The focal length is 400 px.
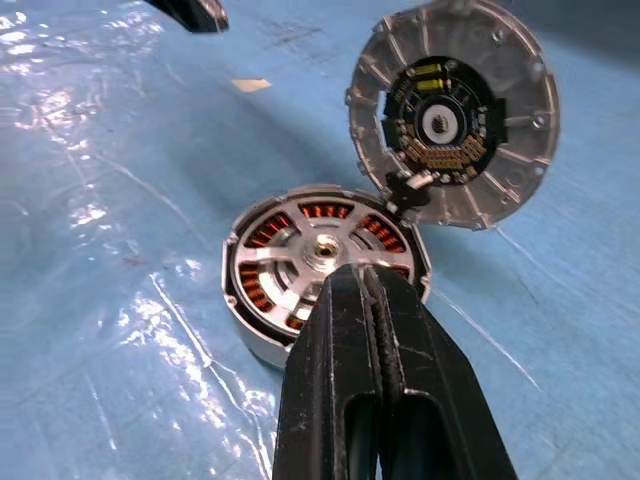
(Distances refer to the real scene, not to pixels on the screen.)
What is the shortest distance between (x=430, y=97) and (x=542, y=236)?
0.13 m

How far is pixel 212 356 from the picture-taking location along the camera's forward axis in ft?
0.60

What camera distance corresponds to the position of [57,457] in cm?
15.5

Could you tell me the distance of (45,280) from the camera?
209 mm

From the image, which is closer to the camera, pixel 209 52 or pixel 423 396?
pixel 423 396

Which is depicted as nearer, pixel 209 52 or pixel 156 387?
pixel 156 387

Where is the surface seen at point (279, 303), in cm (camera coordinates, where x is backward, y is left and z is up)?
(-16.7, 1.5, -2.7)

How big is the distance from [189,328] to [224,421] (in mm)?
49

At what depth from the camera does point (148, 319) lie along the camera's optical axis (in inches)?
7.67

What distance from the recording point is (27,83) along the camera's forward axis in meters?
0.34

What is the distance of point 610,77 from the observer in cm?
35.3

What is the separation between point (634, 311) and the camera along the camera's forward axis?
203 millimetres

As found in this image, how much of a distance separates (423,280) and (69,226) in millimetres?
205

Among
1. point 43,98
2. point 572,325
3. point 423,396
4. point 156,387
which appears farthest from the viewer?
point 43,98

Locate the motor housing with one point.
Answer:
[326, 270]

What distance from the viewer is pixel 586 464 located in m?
0.16

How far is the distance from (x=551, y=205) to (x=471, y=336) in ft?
0.39

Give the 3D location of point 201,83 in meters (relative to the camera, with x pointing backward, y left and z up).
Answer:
(-0.340, 0.098, 0.135)
